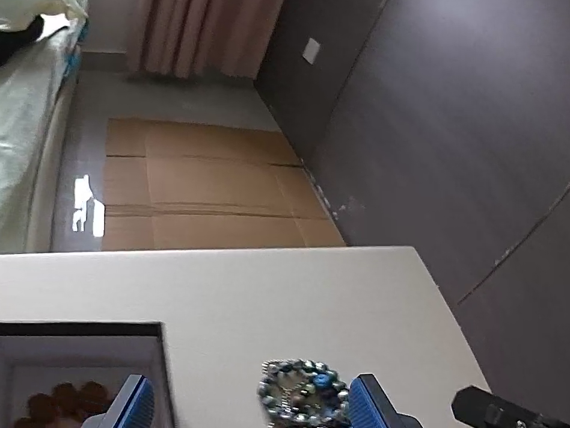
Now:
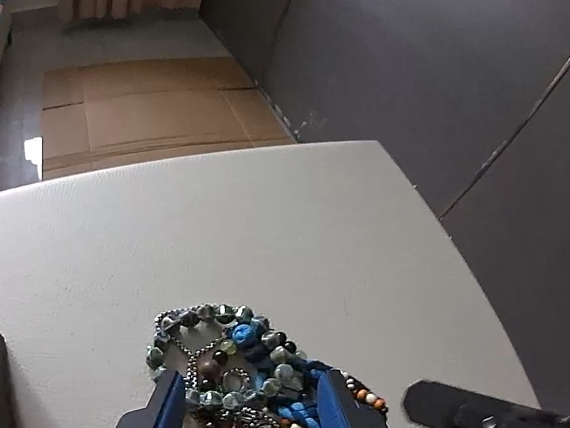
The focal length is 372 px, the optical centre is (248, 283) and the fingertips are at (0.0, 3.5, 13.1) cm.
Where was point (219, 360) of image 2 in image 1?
[305, 396]
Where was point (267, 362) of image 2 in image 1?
[334, 400]
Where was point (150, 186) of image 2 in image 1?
[238, 267]
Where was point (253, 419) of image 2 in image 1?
out of view
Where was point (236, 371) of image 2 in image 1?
[313, 404]
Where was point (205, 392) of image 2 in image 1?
[298, 414]
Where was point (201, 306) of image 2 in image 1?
[296, 360]
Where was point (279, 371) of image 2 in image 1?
[343, 405]
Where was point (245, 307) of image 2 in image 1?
[323, 364]
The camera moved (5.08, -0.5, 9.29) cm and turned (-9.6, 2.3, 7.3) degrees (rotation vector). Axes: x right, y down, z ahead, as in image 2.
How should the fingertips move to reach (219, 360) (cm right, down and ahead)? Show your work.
Match in image 1: (305, 396)
Lens distortion: small
Without the rotation = (305, 396) rotated by (9.6, -2.3, -7.3) degrees = (298, 324)
Parallax in x = 298 - 219 = 79 px
Pixels from centre = 298 - 248 = 50 px
Depth = (focal length × move right - pixels from centre × move ahead) / parallax = (372 × 5.08 - 50 × 9.29) / 79 = (1889.76 - 464.5) / 79 = 1425.26 / 79 = 18.0 cm
Right of the camera = (x - centre x) × depth / focal length = (219 - 248) × 18.0 / 372 = -1.4 cm
Down from the camera = (y - centre y) × depth / focal length = (360 - 283) × 18.0 / 372 = 3.7 cm
From the fingertips = (right, down, depth) - fingertips = (-1.4, 3.7, 18.0) - (0.0, 3.5, 13.1) = (-1.4, 0.2, 4.9) cm
Is that point where the fingertips would close? no
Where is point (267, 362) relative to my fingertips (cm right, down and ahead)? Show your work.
Match in image 1: (334, 400)
Lens distortion: too large to triangulate
Depth ≈ 17.2 cm
Right of the camera = (x - centre x) × depth / focal length = (267 - 248) × 17.2 / 372 = 0.9 cm
Down from the camera = (y - centre y) × depth / focal length = (362 - 283) × 17.2 / 372 = 3.7 cm
From the fingertips = (right, down, depth) - fingertips = (0.9, 3.7, 17.2) - (0.0, 3.5, 13.1) = (0.9, 0.2, 4.1) cm
Is that point where the fingertips would close? no
